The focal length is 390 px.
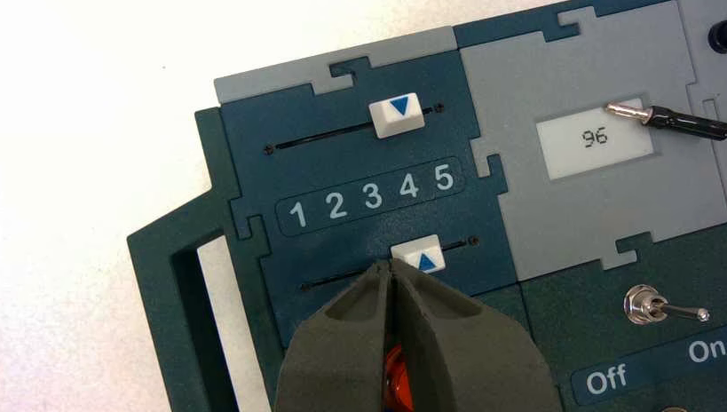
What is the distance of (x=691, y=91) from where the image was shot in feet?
0.542

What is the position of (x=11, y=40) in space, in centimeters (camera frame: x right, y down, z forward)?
(-20.7, -9.8, 22.6)

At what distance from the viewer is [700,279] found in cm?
16.4

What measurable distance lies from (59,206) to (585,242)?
0.287 meters

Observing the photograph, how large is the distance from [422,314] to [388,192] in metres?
0.071

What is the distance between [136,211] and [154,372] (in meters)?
0.099

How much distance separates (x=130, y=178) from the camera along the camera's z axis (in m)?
0.234

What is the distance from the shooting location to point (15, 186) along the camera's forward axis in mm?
229

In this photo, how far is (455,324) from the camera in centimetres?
8.4

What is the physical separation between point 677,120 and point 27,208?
341 mm

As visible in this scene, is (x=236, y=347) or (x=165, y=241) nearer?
(x=165, y=241)

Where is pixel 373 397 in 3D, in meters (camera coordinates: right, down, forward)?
(0.002, 0.034, 0.069)

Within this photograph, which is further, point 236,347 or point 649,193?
point 236,347

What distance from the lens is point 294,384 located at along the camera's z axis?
69 mm

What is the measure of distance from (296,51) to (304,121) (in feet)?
0.364

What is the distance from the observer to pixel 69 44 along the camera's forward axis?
0.227 meters

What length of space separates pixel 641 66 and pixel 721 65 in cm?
3.6

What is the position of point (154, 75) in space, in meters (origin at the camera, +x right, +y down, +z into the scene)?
(-0.128, -0.080, 0.234)

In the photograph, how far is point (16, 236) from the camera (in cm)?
22.9

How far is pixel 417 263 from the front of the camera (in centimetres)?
15.2
